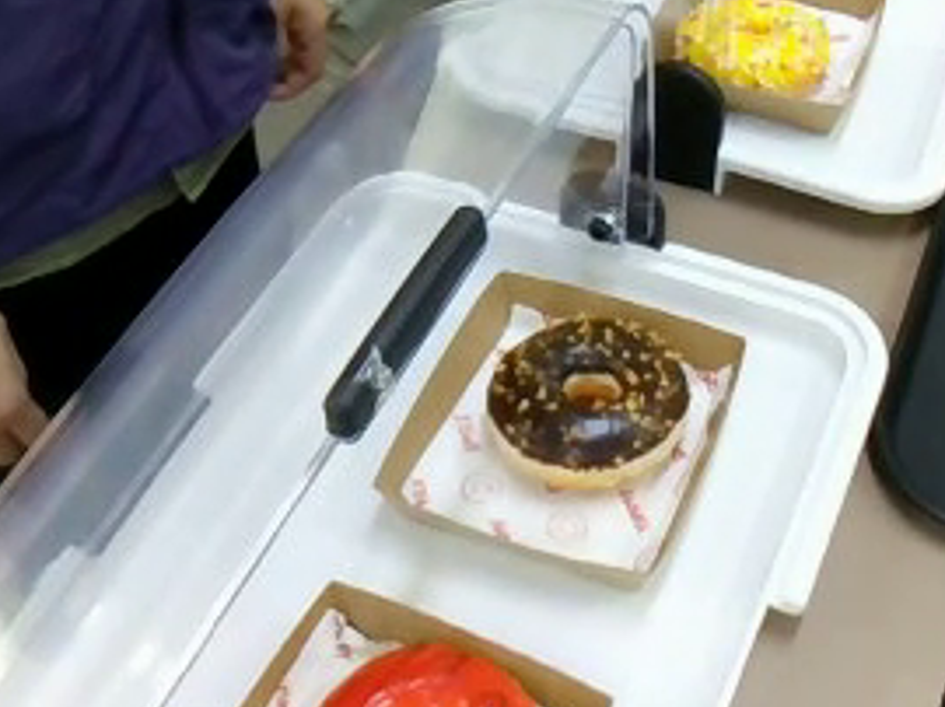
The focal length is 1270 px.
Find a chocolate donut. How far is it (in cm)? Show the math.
Pixel: (589, 397)
Endpoints: (488, 402), (687, 402)
Apparent size = 687 - 488 = 199 px
True size ≈ 9.1 cm
Distance from the camera = focal length · true size / apparent size = 1270 · 9.1 / 199 = 58.1 cm
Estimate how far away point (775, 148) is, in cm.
70.9
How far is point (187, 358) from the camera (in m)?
0.584
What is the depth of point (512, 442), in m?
0.564
